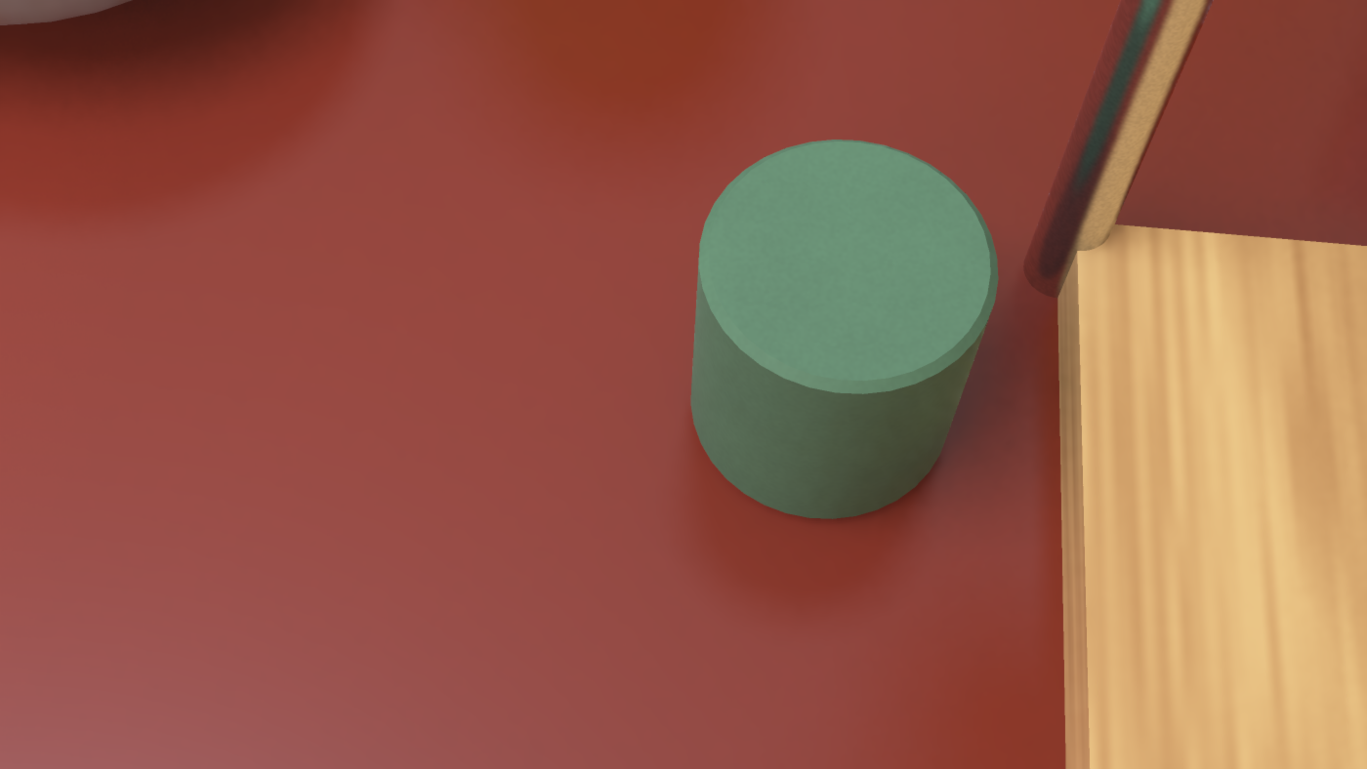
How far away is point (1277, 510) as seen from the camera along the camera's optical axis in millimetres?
234

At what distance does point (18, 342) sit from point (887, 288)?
132 millimetres

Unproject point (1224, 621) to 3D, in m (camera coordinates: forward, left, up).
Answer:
(0.226, -0.071, -0.031)

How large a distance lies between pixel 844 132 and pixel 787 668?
3.61 inches

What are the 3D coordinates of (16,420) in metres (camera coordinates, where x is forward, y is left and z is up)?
(0.251, 0.097, -0.005)

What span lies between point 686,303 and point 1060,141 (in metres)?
0.07

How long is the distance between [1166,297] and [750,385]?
70 millimetres

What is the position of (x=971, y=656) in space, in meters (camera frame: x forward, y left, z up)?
(0.237, -0.040, -0.038)

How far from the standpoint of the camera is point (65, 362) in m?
0.26

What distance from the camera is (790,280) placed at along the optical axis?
0.714ft

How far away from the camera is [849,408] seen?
0.21 meters

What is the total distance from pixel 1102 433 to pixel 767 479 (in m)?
0.05

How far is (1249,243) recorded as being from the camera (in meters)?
0.25

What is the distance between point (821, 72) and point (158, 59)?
0.358ft

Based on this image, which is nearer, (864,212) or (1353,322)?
(864,212)

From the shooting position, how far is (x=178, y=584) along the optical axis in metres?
0.24

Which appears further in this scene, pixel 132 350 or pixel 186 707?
pixel 132 350

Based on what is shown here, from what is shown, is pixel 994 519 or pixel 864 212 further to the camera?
pixel 994 519

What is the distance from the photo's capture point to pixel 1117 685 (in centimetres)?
22.2

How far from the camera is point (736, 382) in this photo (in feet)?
0.73

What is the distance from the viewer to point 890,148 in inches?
8.97
